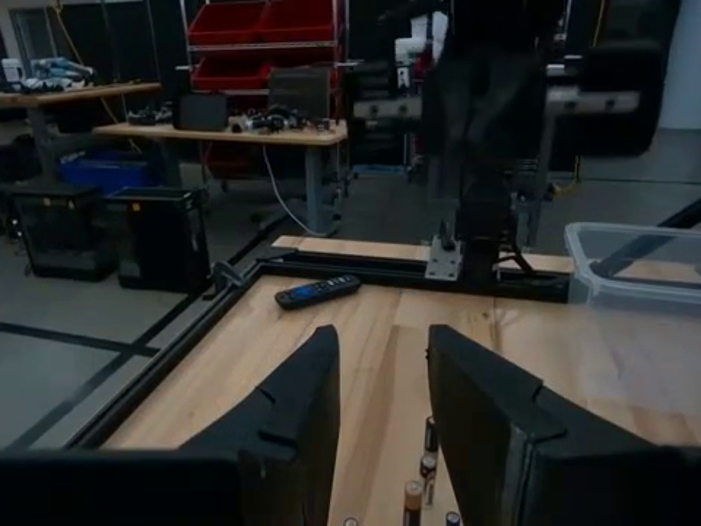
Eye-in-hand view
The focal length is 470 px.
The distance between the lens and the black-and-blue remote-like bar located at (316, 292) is 727 mm.
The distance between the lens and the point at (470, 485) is 81 mm.
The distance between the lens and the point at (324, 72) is 3160 mm.
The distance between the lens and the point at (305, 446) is 64 mm.
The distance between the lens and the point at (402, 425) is 492 mm.
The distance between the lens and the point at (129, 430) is 486 mm.
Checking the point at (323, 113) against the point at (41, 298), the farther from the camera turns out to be the point at (323, 113).
